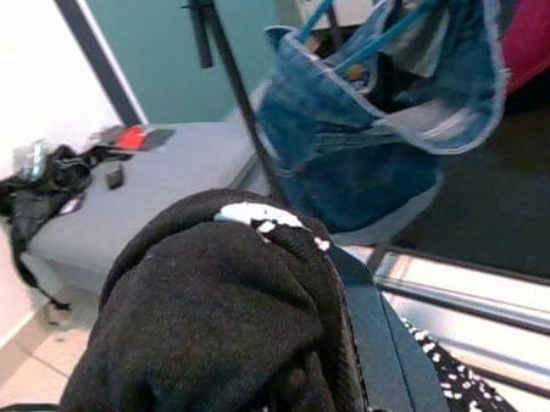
Who is nearer to the camera, the spot at column 365, row 132 or the spot at column 277, row 309? Format: JSON
Answer: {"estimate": "spot at column 277, row 309"}
what depth is the spot at column 190, row 251 at
Give it in mm. Format: JSON
Answer: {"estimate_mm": 77}
Does the spot at column 398, row 23 fall at a range of less than 230 millimeters from the camera? Format: JSON
Answer: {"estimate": false}
does the spot at column 183, row 291 exceed 200 millimeters in distance from the camera
Format: JSON
Answer: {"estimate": false}
Is the gap between the camera and the spot at column 96, row 124 smaller than 2000 millimeters? Format: JSON
Answer: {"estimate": true}
